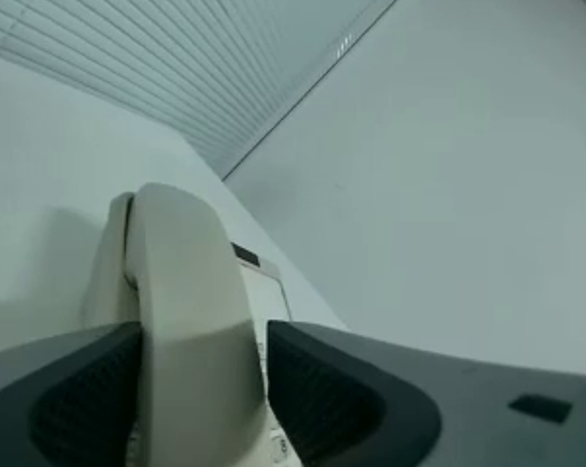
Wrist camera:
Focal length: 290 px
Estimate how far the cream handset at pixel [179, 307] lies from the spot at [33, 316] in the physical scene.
I'd say 4 inches.

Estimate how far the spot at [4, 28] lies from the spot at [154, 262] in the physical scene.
I'd say 16 inches.

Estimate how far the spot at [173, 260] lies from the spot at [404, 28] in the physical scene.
I'd say 51 inches.

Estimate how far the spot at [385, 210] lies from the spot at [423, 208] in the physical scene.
I'd say 6 inches.

